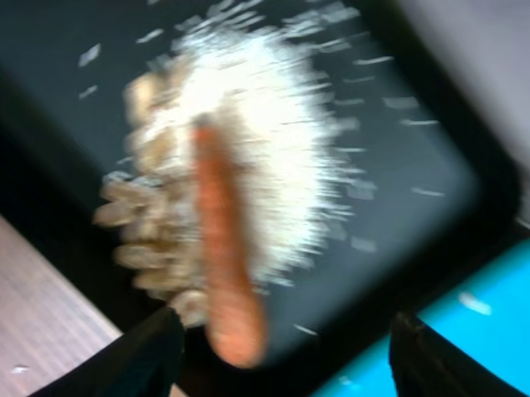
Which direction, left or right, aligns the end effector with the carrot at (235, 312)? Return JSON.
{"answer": "left"}
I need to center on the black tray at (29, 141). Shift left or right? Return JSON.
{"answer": "left"}
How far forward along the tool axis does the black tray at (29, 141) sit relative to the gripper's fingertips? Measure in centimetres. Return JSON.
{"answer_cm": 10.9}
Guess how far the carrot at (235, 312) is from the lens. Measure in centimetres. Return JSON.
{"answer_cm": 17.0}
